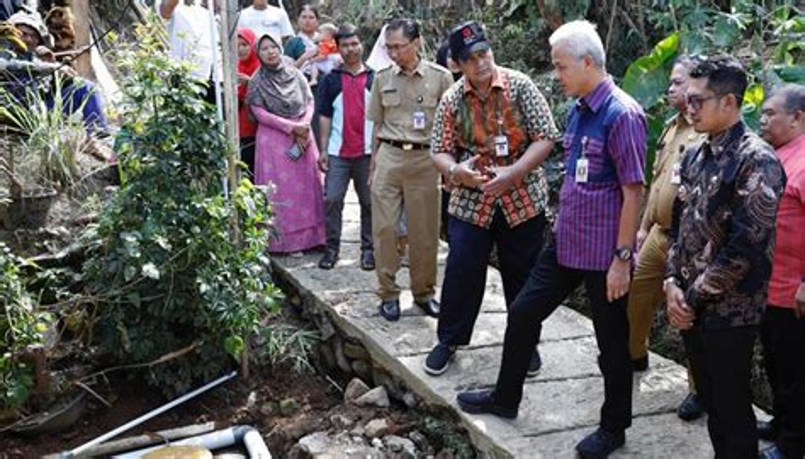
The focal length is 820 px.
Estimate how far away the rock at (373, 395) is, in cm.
463.3
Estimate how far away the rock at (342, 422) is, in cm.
440.0
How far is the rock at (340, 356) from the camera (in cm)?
533.2
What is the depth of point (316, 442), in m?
4.14
